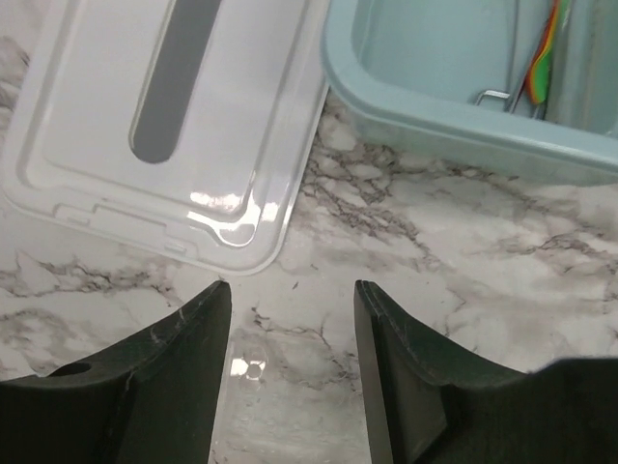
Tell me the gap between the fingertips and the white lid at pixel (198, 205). Roughly 17.3 cm
